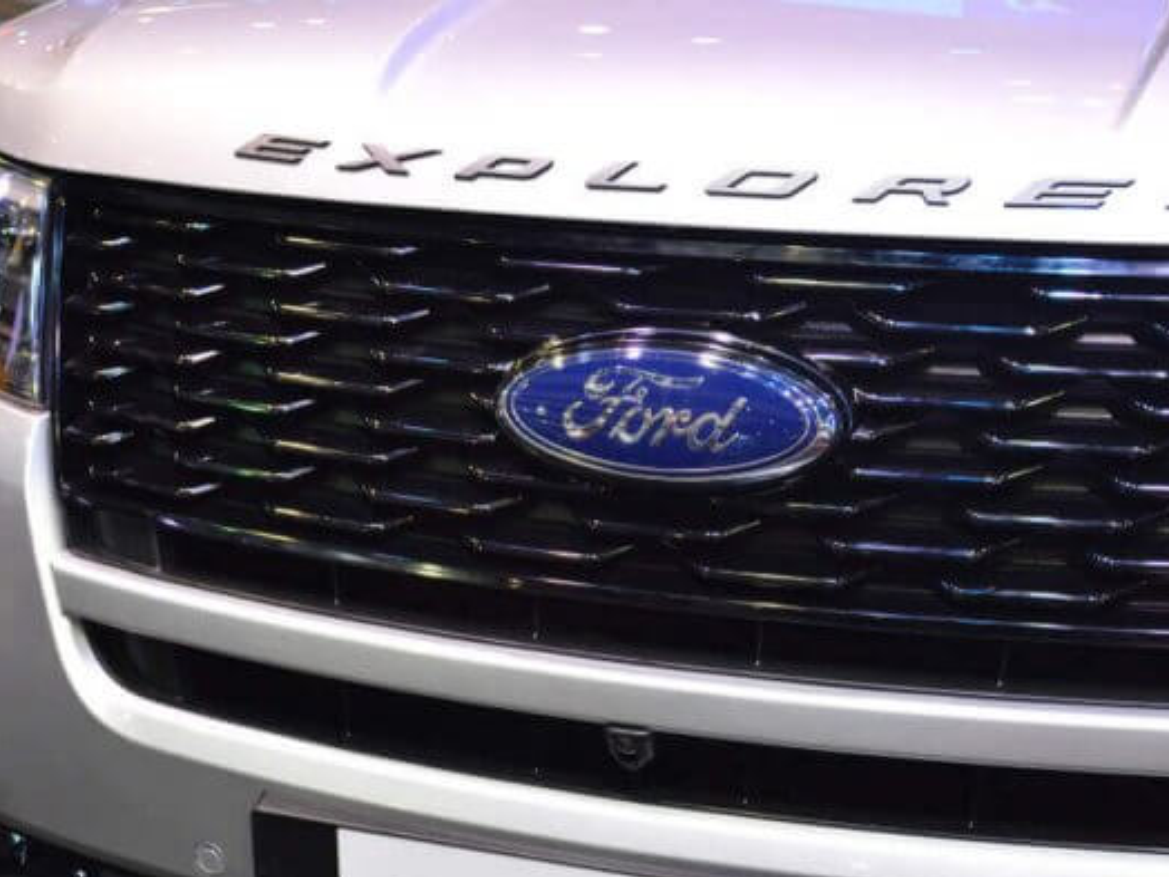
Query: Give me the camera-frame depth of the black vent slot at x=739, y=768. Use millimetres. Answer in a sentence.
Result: The black vent slot at x=739, y=768 appears at a camera distance of 1896 millimetres.
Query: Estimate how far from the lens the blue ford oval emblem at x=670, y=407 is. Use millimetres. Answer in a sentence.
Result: The blue ford oval emblem at x=670, y=407 appears at a camera distance of 1819 millimetres.
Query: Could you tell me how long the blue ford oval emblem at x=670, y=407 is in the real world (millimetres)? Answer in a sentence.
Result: Judging from the image, the blue ford oval emblem at x=670, y=407 is about 229 millimetres long.
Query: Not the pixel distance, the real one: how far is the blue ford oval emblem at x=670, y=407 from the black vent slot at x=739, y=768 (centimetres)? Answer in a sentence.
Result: From the blue ford oval emblem at x=670, y=407 to the black vent slot at x=739, y=768 it is 26.3 centimetres.
